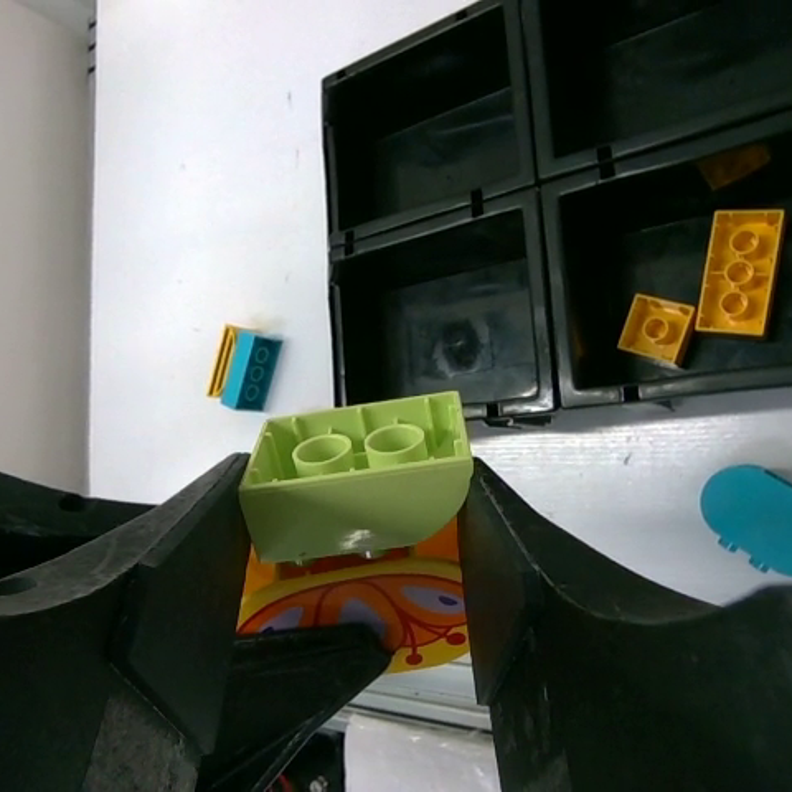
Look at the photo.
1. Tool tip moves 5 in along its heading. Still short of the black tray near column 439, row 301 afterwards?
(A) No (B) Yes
(B) Yes
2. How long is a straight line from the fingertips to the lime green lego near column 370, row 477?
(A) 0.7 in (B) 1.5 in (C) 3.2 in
(A) 0.7 in
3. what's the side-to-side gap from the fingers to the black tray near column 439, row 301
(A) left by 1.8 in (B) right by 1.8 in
(B) right by 1.8 in
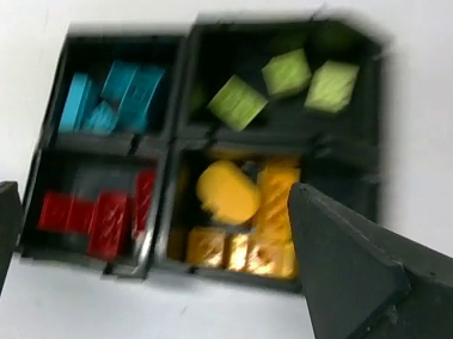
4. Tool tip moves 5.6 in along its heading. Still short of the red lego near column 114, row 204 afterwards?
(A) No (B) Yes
(B) Yes
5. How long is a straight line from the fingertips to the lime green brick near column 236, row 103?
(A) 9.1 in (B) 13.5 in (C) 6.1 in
(B) 13.5 in
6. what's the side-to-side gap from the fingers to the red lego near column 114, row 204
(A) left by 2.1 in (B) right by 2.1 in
(A) left by 2.1 in
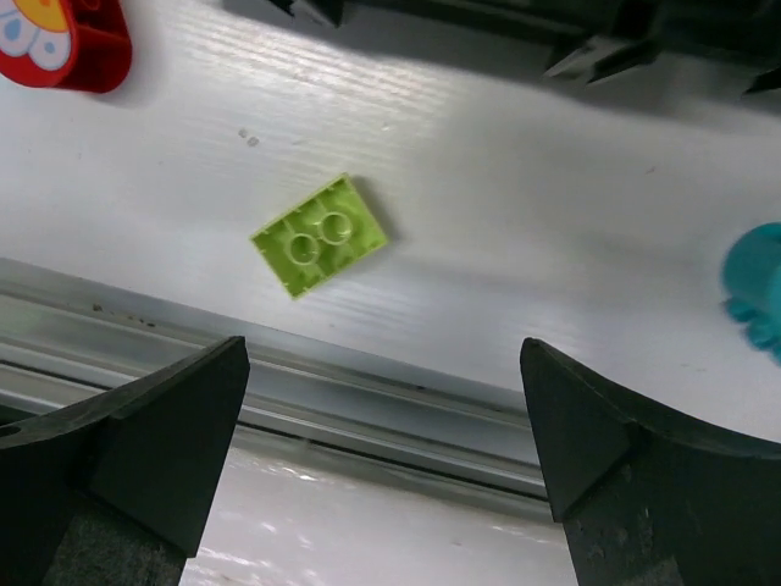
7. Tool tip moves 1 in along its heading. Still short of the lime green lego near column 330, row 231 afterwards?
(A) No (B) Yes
(B) Yes
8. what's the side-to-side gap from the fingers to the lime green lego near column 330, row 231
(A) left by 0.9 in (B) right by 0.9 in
(A) left by 0.9 in
